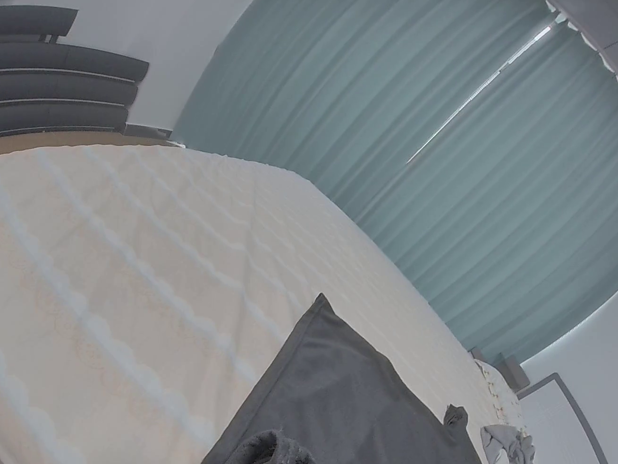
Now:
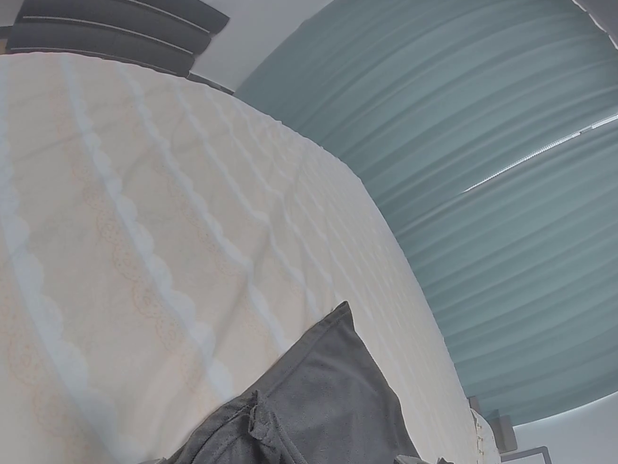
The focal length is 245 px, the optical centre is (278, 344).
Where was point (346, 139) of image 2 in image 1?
[286, 147]
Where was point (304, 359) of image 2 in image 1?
[300, 343]
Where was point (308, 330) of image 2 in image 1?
[297, 322]
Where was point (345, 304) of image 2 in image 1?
[321, 295]
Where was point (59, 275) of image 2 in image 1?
[119, 324]
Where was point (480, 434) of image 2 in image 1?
[489, 380]
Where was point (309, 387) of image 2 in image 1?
[310, 362]
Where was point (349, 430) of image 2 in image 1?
[351, 389]
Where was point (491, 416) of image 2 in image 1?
[497, 360]
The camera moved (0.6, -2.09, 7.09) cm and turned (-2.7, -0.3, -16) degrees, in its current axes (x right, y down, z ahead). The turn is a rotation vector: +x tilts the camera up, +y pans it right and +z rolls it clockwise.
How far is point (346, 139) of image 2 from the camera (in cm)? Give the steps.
Match in image 1: (286, 147)
Lens distortion: too large to triangulate
Depth ~ 124.1 cm
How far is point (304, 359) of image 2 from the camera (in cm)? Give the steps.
Match in image 1: (300, 343)
Lens distortion: small
Without the rotation = (300, 343) rotated by (2.7, 0.3, 16) degrees = (302, 338)
Disparity in y = 338 - 359 = -21 px
Pixels from centre = 338 - 344 = -6 px
Depth = (focal length * move down - pixels from centre * move ahead) / disparity = (245 * (-2.09) - (-6) * 7.09) / (-21) = (-512.05 - (-42.54)) / (-21) = -469.51 / (-21) = 22.4 cm
